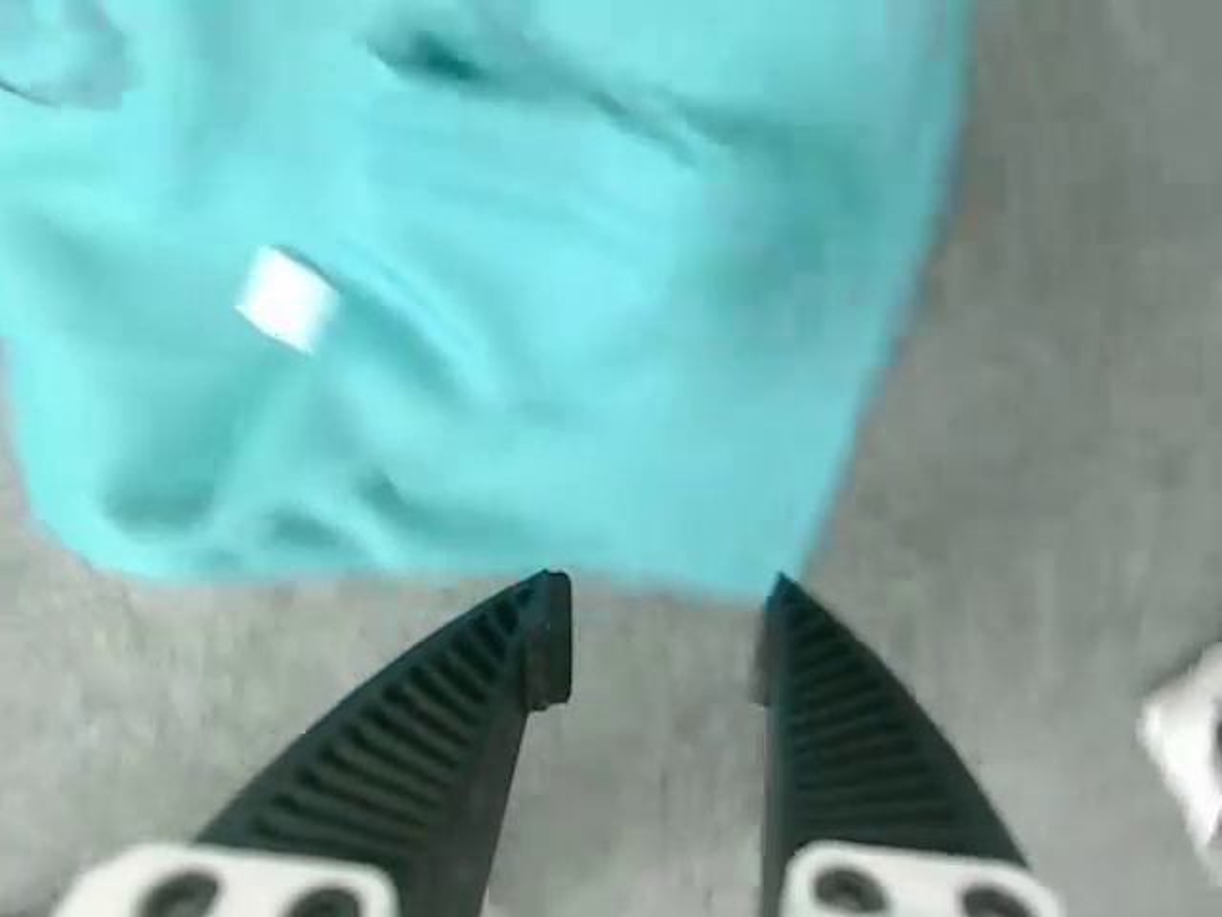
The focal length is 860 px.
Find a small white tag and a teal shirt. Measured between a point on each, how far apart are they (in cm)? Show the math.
Small white tag: at (287, 300), depth ≈ 18.7 cm
Teal shirt: at (613, 234), depth ≈ 17.3 cm
Offset in the image plane ≈ 7.2 cm
Depth offset = 18.7 - 17.3 = 1.4 cm
Total distance = √(offset in the image plane² + depth offset²) = √(7.2² + 1.4²) = 7.3 cm
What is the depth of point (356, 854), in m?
0.079
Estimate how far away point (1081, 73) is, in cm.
16.6
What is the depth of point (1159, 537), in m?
0.207
